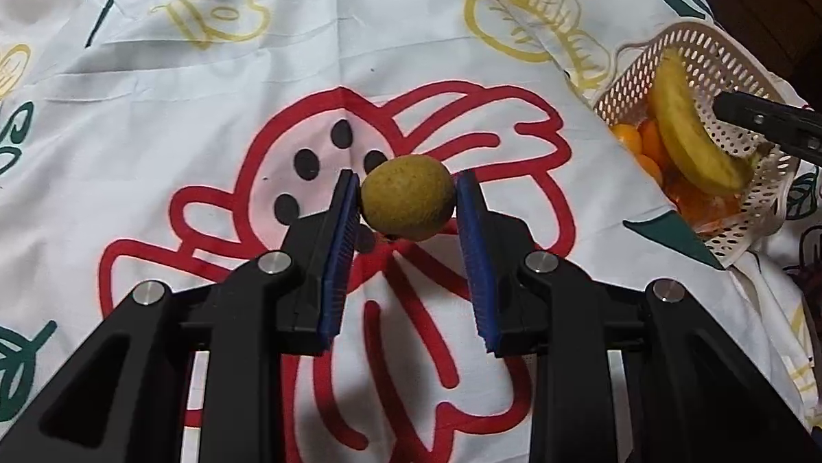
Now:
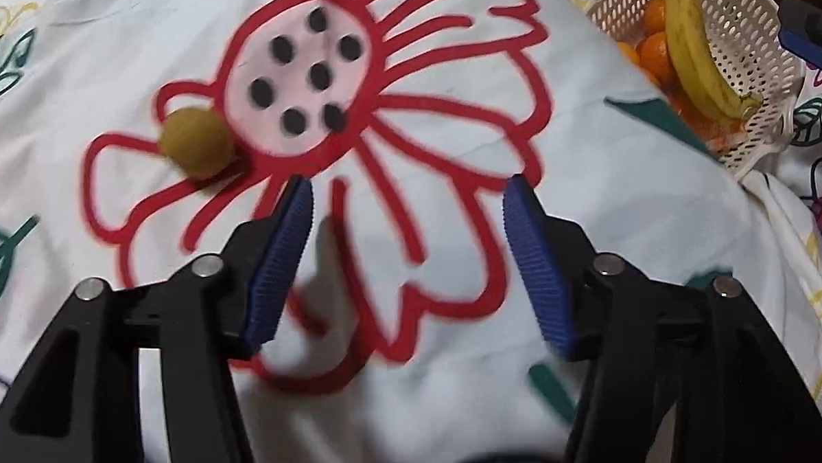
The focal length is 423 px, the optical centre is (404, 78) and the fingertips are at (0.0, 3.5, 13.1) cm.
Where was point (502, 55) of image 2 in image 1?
[529, 178]
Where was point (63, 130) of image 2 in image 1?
[74, 228]
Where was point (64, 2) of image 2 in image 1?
[64, 77]
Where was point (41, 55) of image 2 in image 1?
[42, 134]
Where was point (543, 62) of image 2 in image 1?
[567, 184]
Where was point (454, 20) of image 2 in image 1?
[482, 138]
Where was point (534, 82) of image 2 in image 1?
[559, 206]
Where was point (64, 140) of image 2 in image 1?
[77, 241]
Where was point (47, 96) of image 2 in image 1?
[53, 186]
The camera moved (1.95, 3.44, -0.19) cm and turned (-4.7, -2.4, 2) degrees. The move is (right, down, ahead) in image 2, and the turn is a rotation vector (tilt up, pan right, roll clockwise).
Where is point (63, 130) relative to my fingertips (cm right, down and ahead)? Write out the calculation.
Same point in image 1: (74, 228)
Lens distortion: too large to triangulate
Depth by eye ≈ 14.0 cm
Right of the camera ≈ -15.0 cm
Down from the camera ≈ 2.3 cm
From the fingertips = (right, down, depth) - fingertips = (-15.0, 2.3, 14.0) - (0.0, 3.5, 13.1) = (-15.0, -1.2, 0.9) cm
Is that point where the fingertips would close? no
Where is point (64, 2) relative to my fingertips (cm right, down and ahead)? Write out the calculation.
Same point in image 1: (64, 77)
Lens distortion: too large to triangulate
Depth by eye ≈ 18.0 cm
Right of the camera ≈ -19.4 cm
Down from the camera ≈ -4.3 cm
From the fingertips = (right, down, depth) - fingertips = (-19.4, -4.3, 18.0) - (0.0, 3.5, 13.1) = (-19.4, -7.8, 4.9) cm
Is that point where the fingertips would close? no
